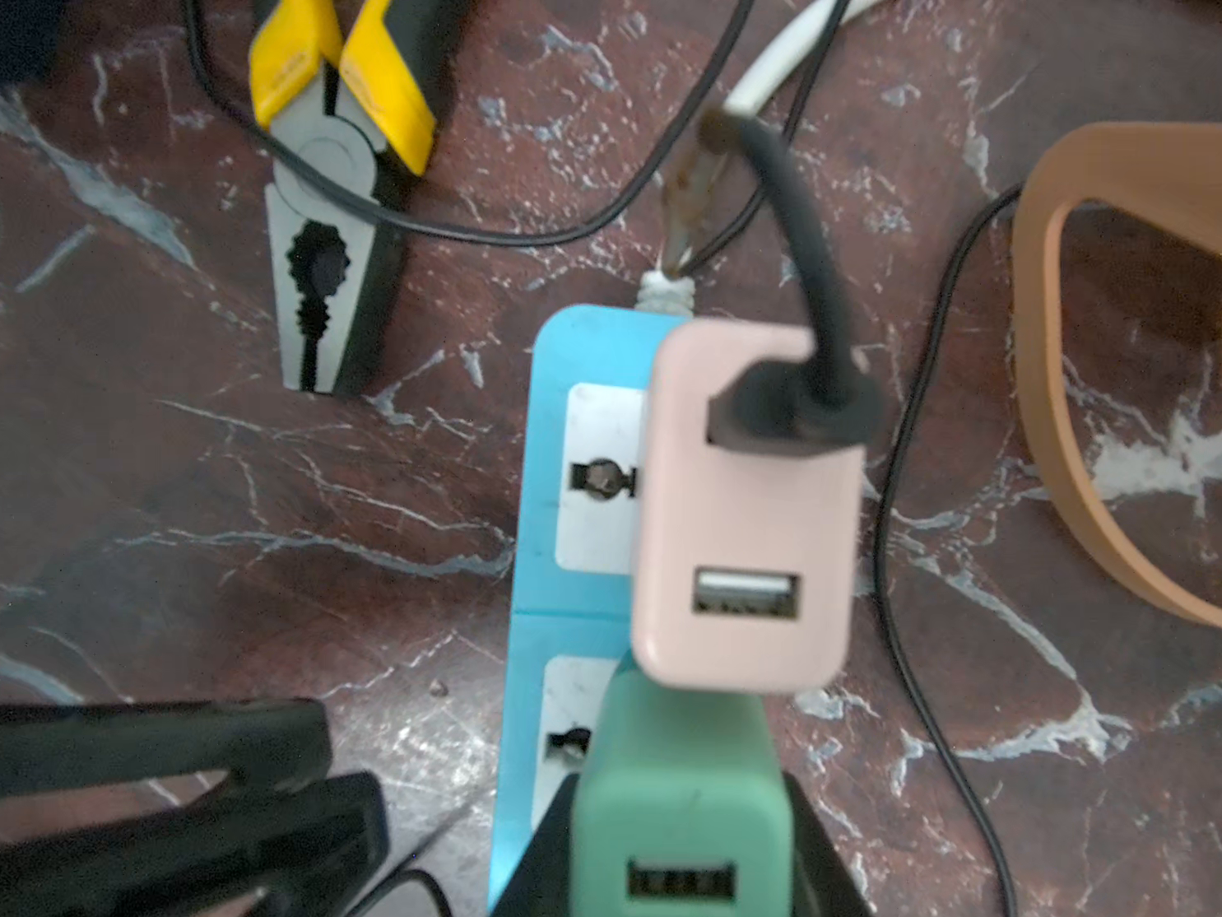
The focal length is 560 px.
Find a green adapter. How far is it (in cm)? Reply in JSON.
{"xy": [658, 764], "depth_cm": 6.7}
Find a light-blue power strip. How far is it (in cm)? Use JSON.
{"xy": [598, 342], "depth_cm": 10.6}
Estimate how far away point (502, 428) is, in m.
0.136
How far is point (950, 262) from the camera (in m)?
0.141
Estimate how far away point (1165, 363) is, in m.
0.147
